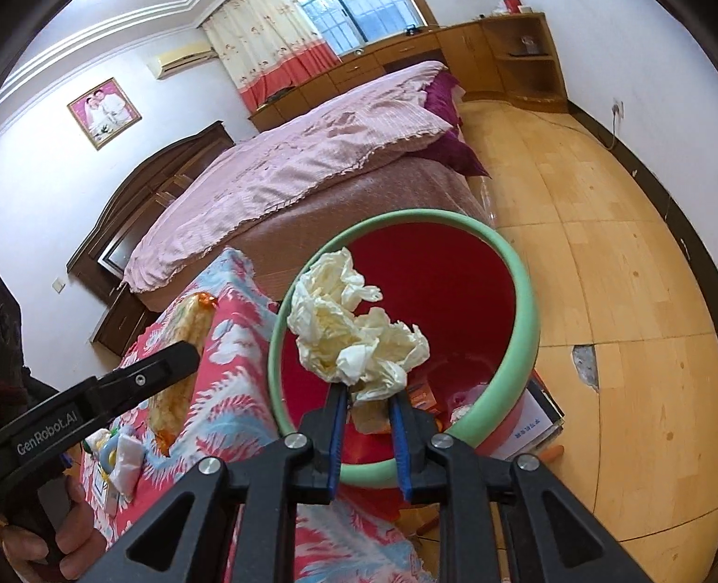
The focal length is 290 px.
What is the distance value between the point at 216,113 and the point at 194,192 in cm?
149.5

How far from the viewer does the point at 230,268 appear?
379 mm

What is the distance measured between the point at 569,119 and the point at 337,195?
1.882 m

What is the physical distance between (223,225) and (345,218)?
0.481m

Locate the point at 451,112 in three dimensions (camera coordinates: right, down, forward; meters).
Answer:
(0.369, -0.744, 0.962)

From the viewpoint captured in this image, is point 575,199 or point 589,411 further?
point 575,199

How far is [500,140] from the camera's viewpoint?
138.5 cm

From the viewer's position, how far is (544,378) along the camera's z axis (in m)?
0.560

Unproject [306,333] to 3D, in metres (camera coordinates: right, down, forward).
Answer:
(-0.020, 0.016, 0.108)

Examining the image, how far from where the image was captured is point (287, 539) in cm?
4.2

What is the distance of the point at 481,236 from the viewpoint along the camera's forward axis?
0.212m

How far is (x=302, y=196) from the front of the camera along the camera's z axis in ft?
2.243

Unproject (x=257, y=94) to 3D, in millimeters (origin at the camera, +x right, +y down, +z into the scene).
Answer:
(-1193, -2358, 2654)

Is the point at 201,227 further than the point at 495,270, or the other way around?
the point at 201,227

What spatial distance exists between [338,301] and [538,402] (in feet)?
1.138

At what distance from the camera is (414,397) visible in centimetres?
37.3

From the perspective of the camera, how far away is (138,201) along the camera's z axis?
1731mm

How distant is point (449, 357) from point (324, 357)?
33.9cm

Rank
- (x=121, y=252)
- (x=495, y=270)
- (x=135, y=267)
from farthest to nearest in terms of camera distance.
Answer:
(x=121, y=252) → (x=135, y=267) → (x=495, y=270)

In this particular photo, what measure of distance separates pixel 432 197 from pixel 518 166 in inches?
36.78

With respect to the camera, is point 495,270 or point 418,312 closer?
point 495,270

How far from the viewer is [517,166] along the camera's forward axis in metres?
1.152

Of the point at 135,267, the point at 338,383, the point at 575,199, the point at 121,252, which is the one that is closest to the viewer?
the point at 338,383
